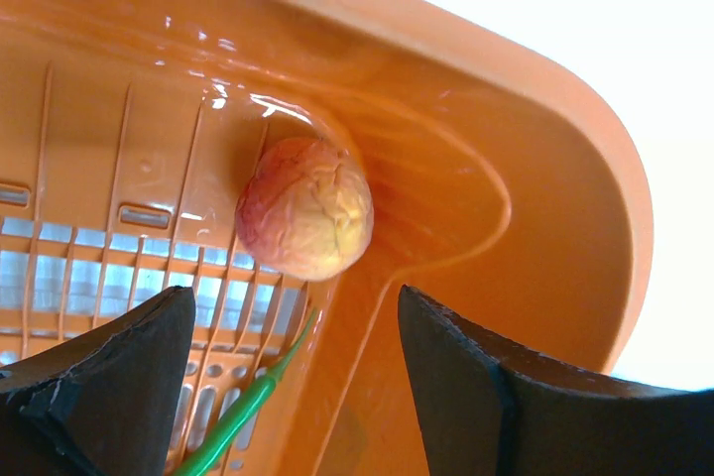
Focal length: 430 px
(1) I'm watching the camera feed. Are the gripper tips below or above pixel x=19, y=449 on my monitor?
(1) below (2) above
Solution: 2
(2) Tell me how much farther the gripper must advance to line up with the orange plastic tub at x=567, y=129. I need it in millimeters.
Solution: 9 mm
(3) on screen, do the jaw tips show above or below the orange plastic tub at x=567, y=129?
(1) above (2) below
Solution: 2
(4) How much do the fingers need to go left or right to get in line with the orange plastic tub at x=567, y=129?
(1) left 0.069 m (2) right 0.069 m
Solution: 2
